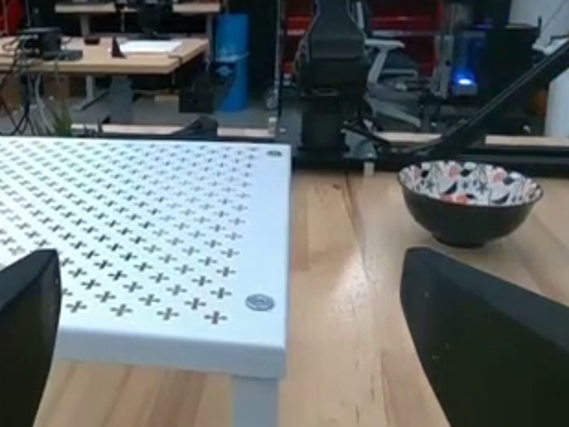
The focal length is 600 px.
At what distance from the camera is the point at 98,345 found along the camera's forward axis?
0.187 metres

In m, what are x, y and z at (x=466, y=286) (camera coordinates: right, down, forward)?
(0.026, 0.011, 0.095)

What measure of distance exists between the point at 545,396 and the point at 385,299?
41.1 centimetres

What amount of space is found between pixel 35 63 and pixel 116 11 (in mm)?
2801

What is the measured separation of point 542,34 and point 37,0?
4076 mm

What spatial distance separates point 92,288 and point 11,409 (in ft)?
0.441

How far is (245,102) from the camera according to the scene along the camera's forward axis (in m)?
4.714

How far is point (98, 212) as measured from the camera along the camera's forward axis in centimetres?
27.6

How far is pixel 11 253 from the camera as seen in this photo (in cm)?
23.1

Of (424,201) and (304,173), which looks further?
(304,173)

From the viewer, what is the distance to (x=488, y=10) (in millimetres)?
4237

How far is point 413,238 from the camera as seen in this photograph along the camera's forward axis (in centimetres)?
59.5

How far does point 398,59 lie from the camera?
4361 mm

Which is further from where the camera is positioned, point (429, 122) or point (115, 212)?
point (429, 122)

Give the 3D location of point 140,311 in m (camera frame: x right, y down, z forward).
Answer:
(-0.049, 0.033, 0.198)

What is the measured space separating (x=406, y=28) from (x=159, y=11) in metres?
2.584

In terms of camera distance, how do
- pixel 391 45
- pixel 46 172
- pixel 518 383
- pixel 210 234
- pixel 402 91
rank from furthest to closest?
pixel 402 91, pixel 391 45, pixel 46 172, pixel 210 234, pixel 518 383

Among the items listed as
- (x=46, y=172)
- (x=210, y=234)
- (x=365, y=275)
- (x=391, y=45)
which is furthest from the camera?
(x=391, y=45)

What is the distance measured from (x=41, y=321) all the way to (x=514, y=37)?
4.573 metres

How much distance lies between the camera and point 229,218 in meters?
0.275

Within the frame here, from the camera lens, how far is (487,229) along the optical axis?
0.545 m

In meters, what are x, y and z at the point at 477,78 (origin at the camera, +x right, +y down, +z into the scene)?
(1.325, -0.953, 4.387)

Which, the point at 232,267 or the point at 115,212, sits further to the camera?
the point at 115,212
